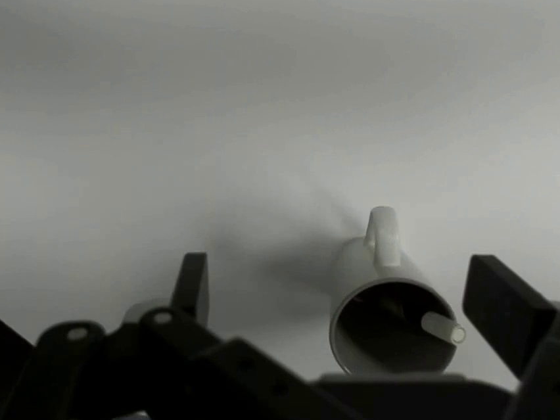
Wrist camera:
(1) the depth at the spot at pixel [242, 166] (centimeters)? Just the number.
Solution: 43.9
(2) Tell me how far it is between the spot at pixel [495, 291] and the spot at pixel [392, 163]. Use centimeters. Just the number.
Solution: 29.3
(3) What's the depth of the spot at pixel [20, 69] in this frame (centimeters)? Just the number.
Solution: 43.3
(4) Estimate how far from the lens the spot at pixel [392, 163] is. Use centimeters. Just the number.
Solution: 42.9
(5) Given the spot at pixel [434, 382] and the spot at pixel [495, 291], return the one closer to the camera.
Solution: spot at pixel [434, 382]
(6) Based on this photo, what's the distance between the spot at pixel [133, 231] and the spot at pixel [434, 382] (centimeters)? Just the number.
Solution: 40.2
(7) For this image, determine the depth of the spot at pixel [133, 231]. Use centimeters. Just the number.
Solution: 46.1
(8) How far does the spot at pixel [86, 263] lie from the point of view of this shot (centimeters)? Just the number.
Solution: 47.3
